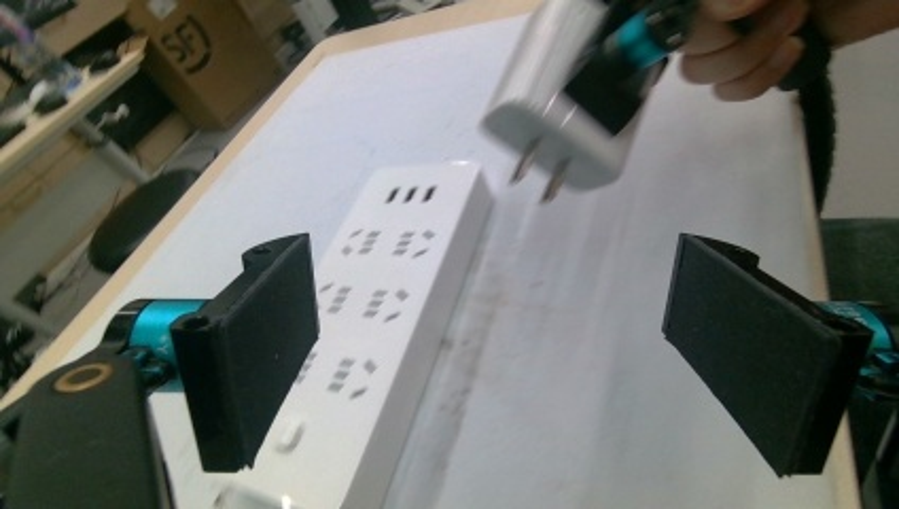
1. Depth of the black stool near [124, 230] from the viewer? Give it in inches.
41.4 inches
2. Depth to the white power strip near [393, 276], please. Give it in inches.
10.2 inches
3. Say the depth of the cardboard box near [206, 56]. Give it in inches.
89.1 inches
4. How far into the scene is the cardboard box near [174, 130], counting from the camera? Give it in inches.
98.0 inches
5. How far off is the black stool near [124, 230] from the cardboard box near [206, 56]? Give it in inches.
62.7 inches
